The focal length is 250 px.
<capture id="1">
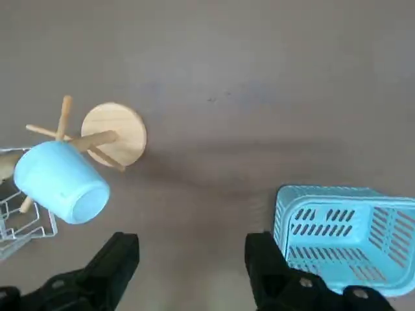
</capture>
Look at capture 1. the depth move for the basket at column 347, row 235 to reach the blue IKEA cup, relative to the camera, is closer
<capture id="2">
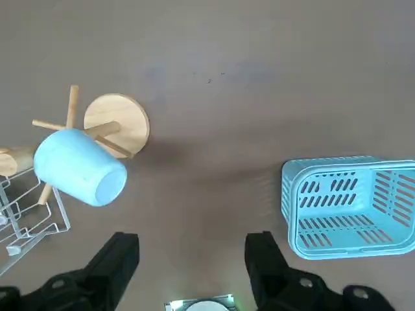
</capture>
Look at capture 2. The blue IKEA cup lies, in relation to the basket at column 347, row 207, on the left side of it in the image.
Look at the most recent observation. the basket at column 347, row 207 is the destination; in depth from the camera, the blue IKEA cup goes farther
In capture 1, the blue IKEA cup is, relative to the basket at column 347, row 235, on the left.
